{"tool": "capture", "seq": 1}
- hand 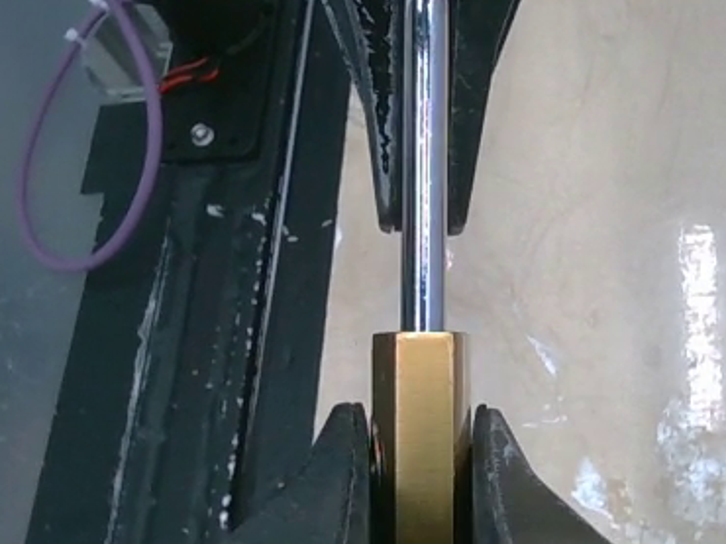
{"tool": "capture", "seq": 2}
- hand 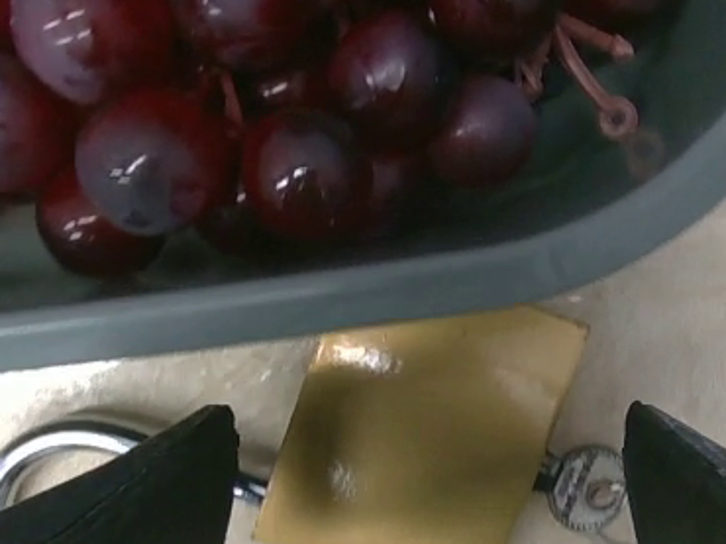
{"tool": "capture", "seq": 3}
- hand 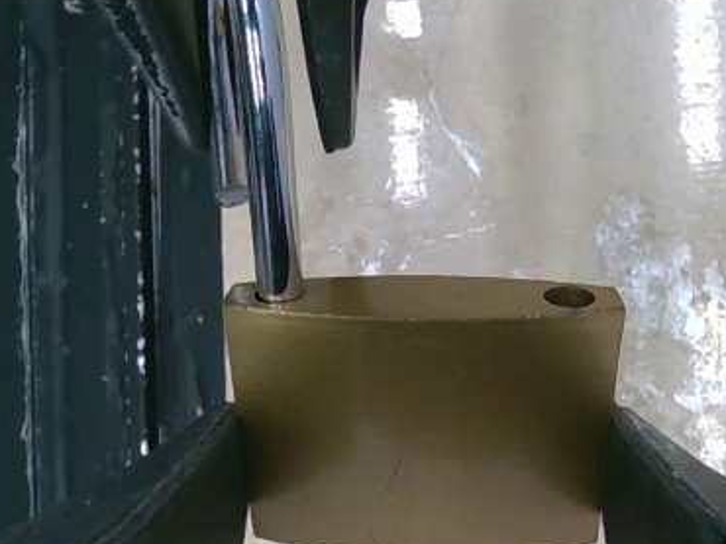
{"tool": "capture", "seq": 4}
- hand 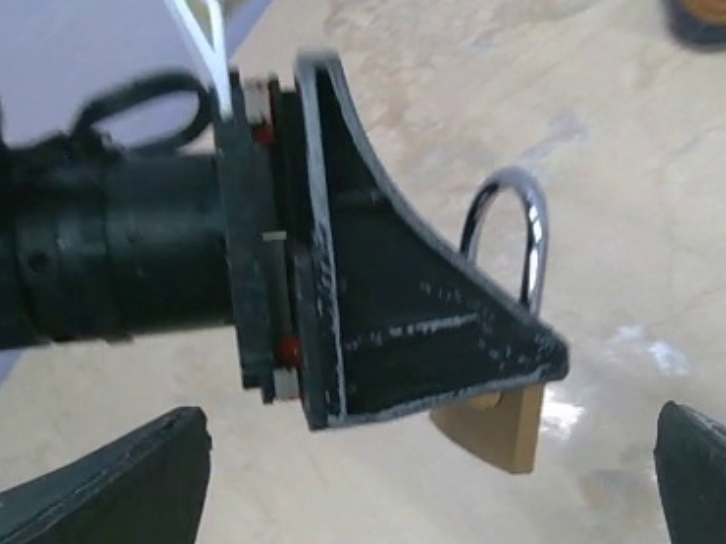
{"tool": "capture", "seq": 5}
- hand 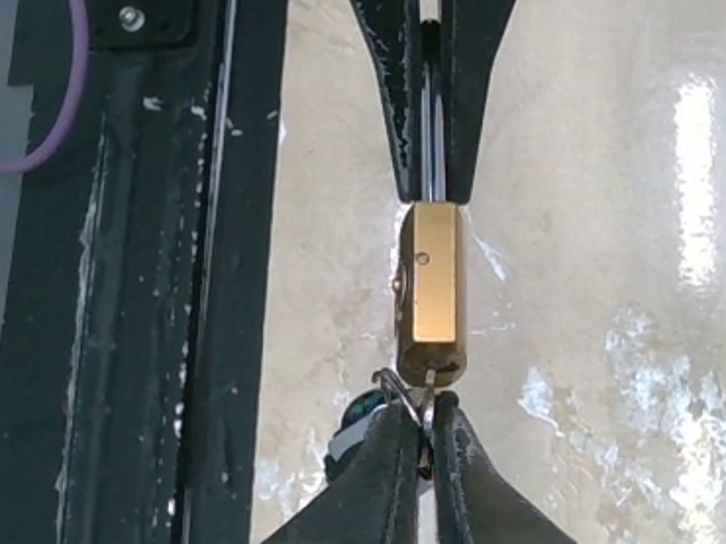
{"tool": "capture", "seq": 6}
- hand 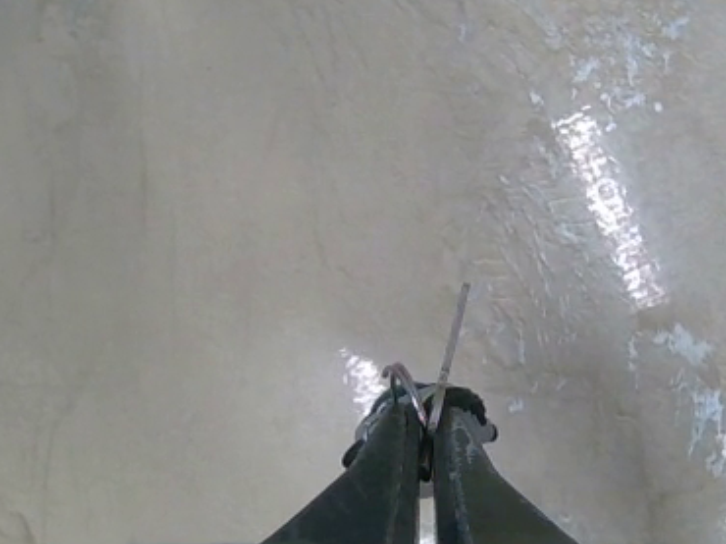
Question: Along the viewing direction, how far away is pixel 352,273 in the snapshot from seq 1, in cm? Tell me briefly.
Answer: 43.3 cm.

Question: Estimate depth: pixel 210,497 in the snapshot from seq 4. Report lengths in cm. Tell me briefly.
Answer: Somewhere near 51.7 cm.

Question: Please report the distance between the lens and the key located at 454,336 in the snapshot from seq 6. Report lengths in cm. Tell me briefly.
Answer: Close to 25.2 cm.

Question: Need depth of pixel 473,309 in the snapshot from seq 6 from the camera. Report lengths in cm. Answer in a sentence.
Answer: It's about 25.4 cm away.

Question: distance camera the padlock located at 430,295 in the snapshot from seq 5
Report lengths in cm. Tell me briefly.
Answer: Somewhere near 13.0 cm.

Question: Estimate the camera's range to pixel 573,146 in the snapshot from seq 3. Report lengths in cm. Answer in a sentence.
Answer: It's 32.6 cm away.

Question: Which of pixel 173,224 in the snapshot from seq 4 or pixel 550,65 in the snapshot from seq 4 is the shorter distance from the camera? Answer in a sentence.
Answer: Pixel 173,224 in the snapshot from seq 4 is closer.

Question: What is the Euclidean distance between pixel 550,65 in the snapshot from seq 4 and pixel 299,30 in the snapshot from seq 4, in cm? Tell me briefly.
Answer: ~25.5 cm

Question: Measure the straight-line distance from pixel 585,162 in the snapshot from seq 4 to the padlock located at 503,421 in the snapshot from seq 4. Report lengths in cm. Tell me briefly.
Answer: Approximately 28.2 cm.

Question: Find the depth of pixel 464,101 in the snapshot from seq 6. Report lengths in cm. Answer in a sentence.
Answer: I'd estimate 27.3 cm.

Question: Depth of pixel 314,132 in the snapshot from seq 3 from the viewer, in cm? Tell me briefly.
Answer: Looks like 36.3 cm.

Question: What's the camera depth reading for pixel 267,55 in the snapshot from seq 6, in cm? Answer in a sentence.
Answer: It's roughly 30.9 cm from the lens.

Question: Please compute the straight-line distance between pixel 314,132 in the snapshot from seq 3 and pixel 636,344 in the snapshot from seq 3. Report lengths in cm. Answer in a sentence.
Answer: It comes to 17.2 cm.

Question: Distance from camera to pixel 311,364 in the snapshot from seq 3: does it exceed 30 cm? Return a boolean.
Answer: False

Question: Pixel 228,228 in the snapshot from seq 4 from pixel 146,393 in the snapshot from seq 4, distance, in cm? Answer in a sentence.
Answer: I get 40.6 cm.

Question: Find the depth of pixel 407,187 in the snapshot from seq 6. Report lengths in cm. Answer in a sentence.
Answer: Pixel 407,187 in the snapshot from seq 6 sits about 27.4 cm away.

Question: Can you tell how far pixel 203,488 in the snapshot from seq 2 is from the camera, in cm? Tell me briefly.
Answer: Roughly 12.6 cm.

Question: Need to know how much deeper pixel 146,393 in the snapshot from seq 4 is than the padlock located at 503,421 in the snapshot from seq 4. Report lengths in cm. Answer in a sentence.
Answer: It's 34.9 cm farther away.

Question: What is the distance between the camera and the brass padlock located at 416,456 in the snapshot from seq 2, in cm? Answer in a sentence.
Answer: The brass padlock located at 416,456 in the snapshot from seq 2 sits about 15.4 cm away.

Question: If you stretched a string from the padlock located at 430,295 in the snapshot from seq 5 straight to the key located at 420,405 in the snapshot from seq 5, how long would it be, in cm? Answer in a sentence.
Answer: I get 2.5 cm.

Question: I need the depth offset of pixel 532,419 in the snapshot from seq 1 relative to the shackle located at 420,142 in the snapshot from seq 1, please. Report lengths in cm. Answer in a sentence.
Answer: It's 23.4 cm deeper.

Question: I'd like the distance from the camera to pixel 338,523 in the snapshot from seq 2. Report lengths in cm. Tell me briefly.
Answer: 15.7 cm, roughly.

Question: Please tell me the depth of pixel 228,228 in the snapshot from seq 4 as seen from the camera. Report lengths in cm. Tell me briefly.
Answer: Roughly 22.1 cm.

